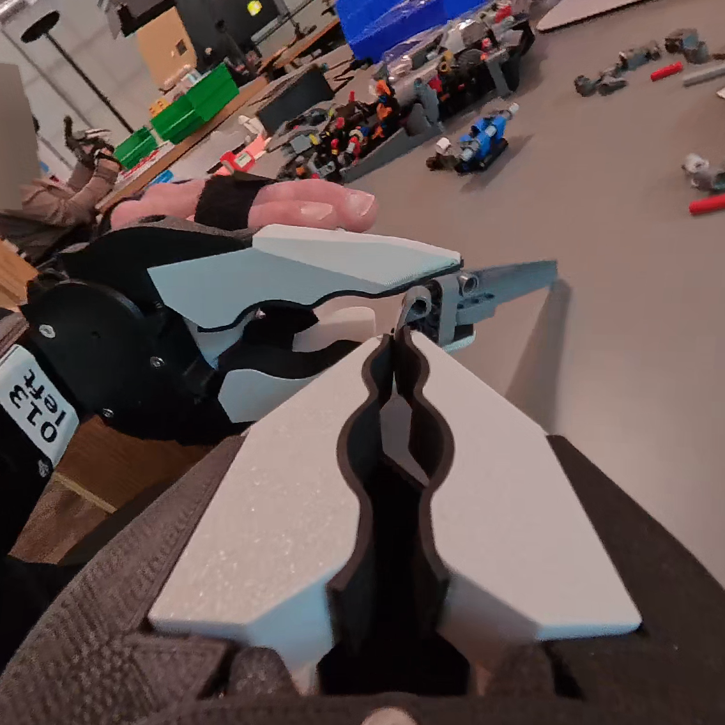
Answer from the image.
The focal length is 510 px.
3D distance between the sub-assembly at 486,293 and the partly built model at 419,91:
32.2 centimetres.
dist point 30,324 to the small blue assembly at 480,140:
26.1 centimetres.
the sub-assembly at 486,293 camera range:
16.4 centimetres.
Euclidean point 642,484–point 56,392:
20.8 centimetres.
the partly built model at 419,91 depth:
42.0 centimetres.
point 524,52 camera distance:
42.5 centimetres.
